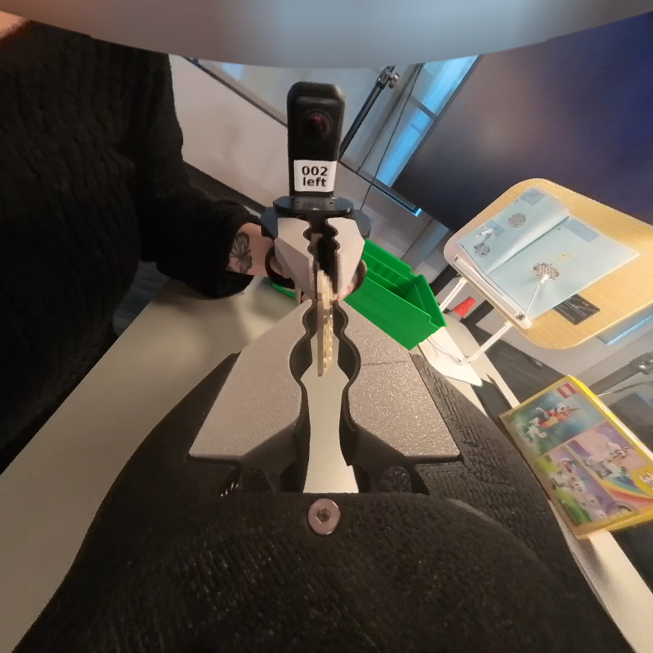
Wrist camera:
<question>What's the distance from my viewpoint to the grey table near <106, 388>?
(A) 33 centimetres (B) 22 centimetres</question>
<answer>(B) 22 centimetres</answer>
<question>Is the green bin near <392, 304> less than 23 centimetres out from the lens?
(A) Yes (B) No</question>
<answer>(B) No</answer>
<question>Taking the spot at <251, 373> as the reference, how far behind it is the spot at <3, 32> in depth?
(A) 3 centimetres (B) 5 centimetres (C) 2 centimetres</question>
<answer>(A) 3 centimetres</answer>
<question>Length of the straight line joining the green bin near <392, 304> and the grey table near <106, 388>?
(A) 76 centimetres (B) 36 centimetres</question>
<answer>(B) 36 centimetres</answer>
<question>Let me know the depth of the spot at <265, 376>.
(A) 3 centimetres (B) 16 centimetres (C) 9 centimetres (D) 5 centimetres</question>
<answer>(C) 9 centimetres</answer>
